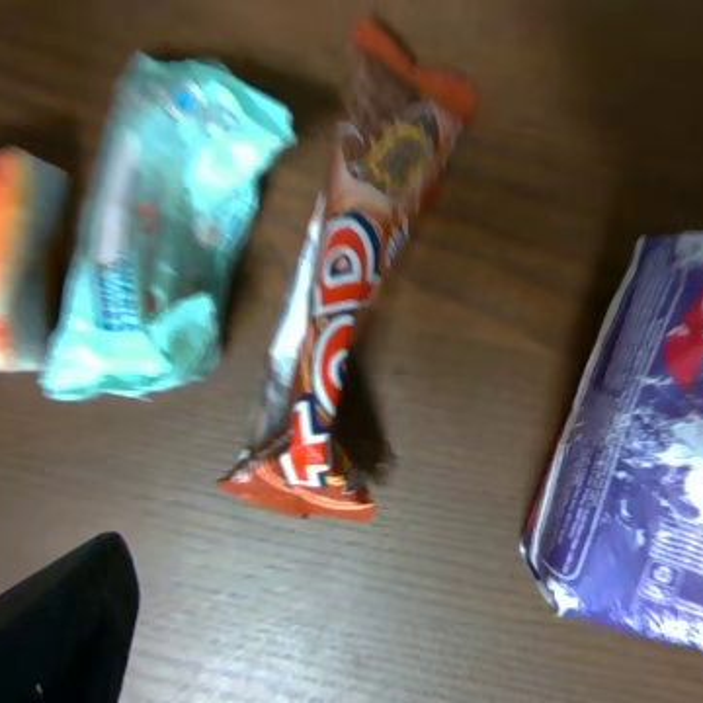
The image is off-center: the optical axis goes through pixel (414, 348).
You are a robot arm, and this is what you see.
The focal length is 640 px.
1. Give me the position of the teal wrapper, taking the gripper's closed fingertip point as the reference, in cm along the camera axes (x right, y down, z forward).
(-6.8, -10.1, 10.2)
